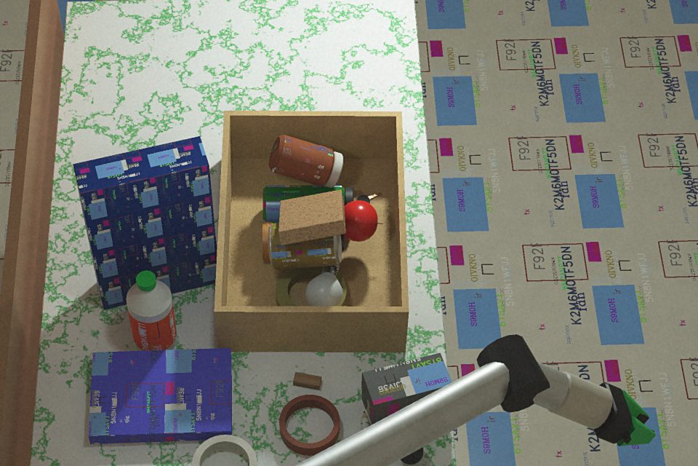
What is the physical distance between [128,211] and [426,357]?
1.668 ft

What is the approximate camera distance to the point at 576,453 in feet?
11.177

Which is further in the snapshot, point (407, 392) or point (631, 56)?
point (631, 56)

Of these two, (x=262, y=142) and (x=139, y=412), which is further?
(x=262, y=142)

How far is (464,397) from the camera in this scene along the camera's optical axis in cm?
200.3

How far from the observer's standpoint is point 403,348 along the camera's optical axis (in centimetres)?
254.6

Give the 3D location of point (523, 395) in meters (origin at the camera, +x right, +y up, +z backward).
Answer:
(0.225, -0.209, -2.055)

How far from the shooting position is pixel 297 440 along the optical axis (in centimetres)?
243.4

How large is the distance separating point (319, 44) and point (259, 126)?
30.2cm

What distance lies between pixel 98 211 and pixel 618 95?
1944 mm

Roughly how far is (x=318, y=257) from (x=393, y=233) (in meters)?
0.207

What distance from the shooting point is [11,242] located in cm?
250.0

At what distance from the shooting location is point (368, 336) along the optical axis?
8.254 feet

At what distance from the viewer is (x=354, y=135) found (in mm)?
2725

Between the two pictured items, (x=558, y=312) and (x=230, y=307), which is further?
(x=558, y=312)

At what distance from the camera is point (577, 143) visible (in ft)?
12.779

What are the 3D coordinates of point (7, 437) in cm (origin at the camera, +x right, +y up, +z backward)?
(-50.6, -30.2, -236.2)

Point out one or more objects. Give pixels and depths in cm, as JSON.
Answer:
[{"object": "bulb", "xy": [325, 288], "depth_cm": 252.2}, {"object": "block", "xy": [307, 381], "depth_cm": 250.7}]
